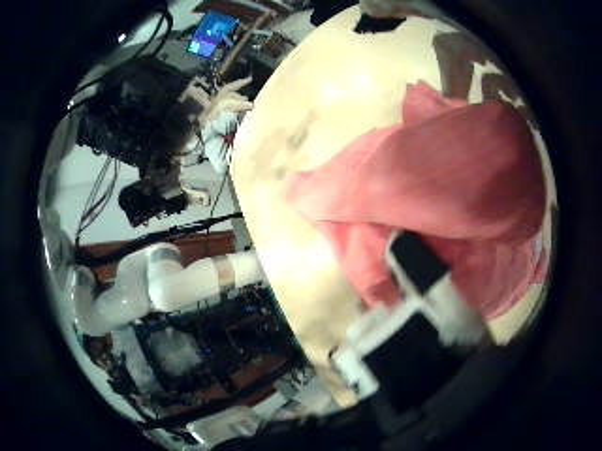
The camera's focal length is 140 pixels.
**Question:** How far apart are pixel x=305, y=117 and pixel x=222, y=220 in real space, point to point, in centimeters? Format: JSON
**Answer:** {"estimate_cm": 35}

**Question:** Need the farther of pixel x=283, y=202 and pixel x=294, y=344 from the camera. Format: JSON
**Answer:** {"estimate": "pixel x=294, y=344"}

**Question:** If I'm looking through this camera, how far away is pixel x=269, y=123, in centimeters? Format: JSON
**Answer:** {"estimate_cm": 30}

